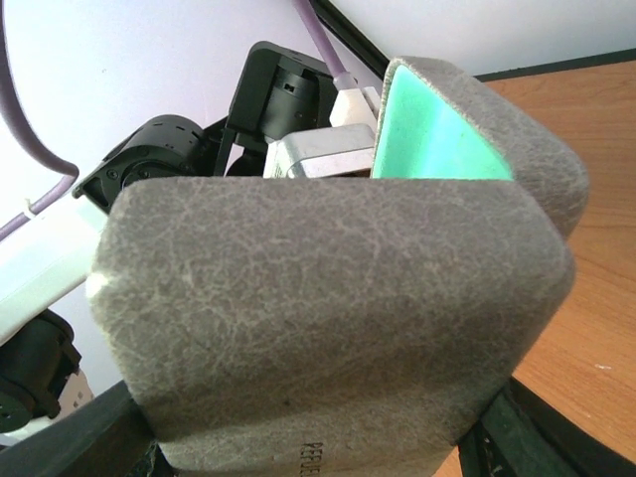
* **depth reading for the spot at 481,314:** 5 centimetres
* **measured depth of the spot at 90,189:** 24 centimetres
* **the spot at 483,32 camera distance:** 53 centimetres
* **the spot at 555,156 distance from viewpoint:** 7 centimetres
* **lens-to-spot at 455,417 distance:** 7 centimetres
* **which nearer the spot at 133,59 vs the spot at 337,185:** the spot at 337,185
